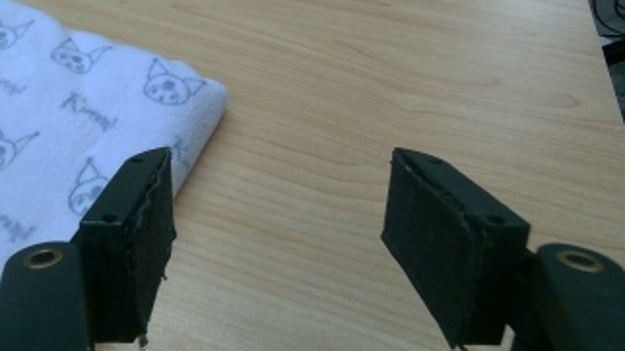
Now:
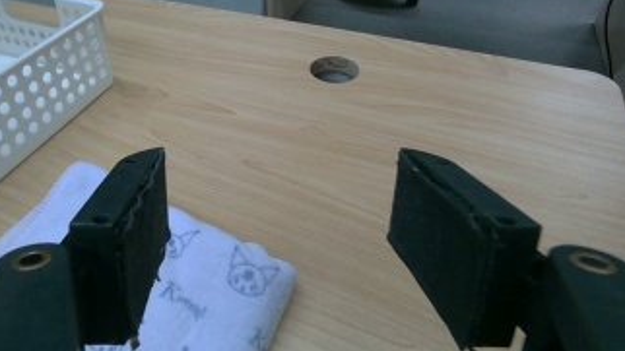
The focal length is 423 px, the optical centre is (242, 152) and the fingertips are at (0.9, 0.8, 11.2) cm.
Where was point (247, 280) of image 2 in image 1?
[167, 90]
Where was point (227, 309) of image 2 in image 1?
[142, 118]
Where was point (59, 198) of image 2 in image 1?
out of view
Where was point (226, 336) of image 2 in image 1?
[139, 143]
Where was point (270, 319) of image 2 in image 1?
[194, 131]
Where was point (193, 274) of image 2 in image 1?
[102, 87]
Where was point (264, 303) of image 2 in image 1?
[187, 113]
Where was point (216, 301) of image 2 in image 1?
[129, 111]
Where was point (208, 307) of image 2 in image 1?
[119, 118]
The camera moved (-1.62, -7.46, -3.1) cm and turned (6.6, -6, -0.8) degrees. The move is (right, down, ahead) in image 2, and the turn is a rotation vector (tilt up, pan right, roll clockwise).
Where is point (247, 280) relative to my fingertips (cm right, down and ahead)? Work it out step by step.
Match in image 1: (167, 90)
Lens distortion: small
With the camera's turn undone = (167, 90) rotated by (-6.6, 6, 0.8) degrees = (213, 139)
Disparity in y = 139 − 280 = -141 px
Pixels from centre = 139 − 152 = -13 px
Depth = (focal length × move down − pixels from centre × move ahead) ÷ disparity = (423 × (-7.46) − (-13) × (-3.1)) ÷ (-141) = (-3155.58 − 40.3) ÷ (-141) = -3195.88 ÷ (-141) = 22.7 cm
Right of the camera = (x − centre x) × depth ÷ focal length = (247 − 242) × 22.7 ÷ 423 = 0.3 cm
Down from the camera = (y − centre y) × depth ÷ focal length = (280 − 152) × 22.7 ÷ 423 = 6.9 cm
Offset = (right, down, depth) − fingertips = (0.3, 6.9, 22.7) − (0.9, 0.8, 11.2) = (-0.6, 6.1, 11.5) cm
Between the fingers? no
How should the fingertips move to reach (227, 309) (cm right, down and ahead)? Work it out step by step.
Match in image 1: (142, 118)
Lens distortion: small
With the camera's turn undone = (142, 118) rotated by (-6.6, 6, 0.8) degrees = (188, 166)
Disparity in y = 166 − 309 = -143 px
Pixels from centre = 166 − 152 = 14 px
Depth = (focal length × move down − pixels from centre × move ahead) ÷ disparity = (423 × (-7.46) − 14 × (-3.1)) ÷ (-143) = (-3155.58 − (-43.4)) ÷ (-143) = -3112.18 ÷ (-143) = 21.8 cm
Right of the camera = (x − centre x) × depth ÷ focal length = (227 − 242) × 21.8 ÷ 423 = -0.8 cm
Down from the camera = (y − centre y) × depth ÷ focal length = (309 − 152) × 21.8 ÷ 423 = 8.1 cm
Offset = (right, down, depth) − fingertips = (-0.8, 8.1, 21.8) − (0.9, 0.8, 11.2) = (-1.7, 7.3, 10.6) cm
Between the fingers? no
